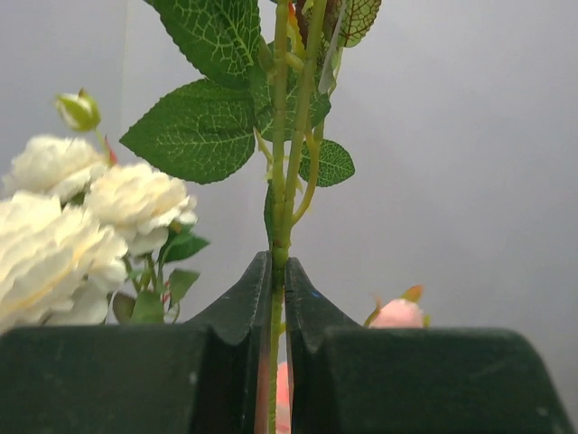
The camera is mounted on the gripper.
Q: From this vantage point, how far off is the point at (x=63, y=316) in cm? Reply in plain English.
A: From the lens, the point at (x=63, y=316) is about 13.5 cm away.
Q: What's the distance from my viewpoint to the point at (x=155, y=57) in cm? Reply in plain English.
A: The distance between the camera and the point at (x=155, y=57) comes out to 59.1 cm.
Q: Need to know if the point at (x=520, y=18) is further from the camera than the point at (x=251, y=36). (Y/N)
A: Y
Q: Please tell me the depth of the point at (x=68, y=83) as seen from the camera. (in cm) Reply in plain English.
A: From the lens, the point at (x=68, y=83) is about 50.5 cm away.
